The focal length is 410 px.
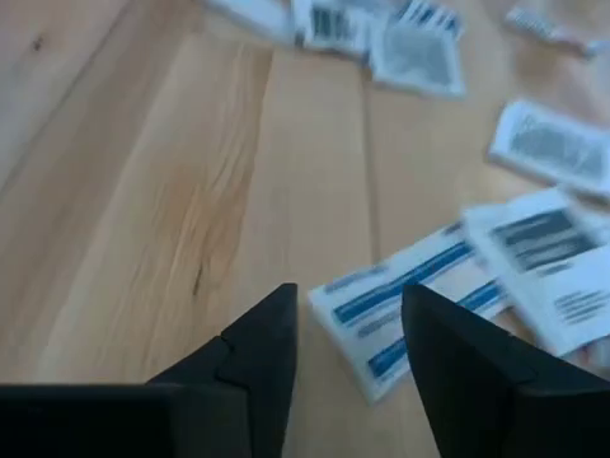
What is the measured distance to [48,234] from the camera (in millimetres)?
124

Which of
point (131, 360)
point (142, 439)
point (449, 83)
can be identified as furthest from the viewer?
point (449, 83)

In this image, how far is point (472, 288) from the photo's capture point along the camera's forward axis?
0.409 ft

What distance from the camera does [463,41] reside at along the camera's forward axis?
242mm

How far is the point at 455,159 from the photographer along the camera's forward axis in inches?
6.75

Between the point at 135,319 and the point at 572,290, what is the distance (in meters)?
0.130

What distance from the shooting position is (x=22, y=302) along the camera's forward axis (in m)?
0.110

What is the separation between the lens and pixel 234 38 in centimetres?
20.8

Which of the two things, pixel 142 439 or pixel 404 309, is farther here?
pixel 404 309

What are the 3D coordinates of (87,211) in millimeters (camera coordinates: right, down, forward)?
(-69, -5, 131)

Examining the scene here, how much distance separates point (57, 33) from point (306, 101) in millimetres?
119

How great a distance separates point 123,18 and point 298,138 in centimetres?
11.8

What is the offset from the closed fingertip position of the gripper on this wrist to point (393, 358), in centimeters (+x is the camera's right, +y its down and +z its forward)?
(1.1, 1.5, 0.1)

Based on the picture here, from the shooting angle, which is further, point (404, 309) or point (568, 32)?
point (568, 32)

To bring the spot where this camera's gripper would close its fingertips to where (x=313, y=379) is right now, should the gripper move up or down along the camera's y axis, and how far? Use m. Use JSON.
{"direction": "down", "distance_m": 0.019}

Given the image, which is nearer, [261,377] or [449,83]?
[261,377]

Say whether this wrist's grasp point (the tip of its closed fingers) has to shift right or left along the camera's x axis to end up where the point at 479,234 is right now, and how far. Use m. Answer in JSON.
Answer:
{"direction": "right", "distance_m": 0.048}

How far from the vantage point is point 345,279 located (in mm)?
126

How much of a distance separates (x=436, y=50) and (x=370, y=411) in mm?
195

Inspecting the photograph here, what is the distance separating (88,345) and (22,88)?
117 mm

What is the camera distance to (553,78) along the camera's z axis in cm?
23.0

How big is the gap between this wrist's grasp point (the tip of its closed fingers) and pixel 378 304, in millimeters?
14

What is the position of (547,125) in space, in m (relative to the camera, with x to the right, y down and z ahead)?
(0.117, -0.050, 0.196)

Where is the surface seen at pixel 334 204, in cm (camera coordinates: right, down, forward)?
(1.1, -0.9, 14.7)

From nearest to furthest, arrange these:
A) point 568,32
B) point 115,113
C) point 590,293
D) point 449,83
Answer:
point 590,293 → point 115,113 → point 449,83 → point 568,32

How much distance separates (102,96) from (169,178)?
5.5 cm

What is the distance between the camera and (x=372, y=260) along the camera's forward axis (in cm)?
13.3
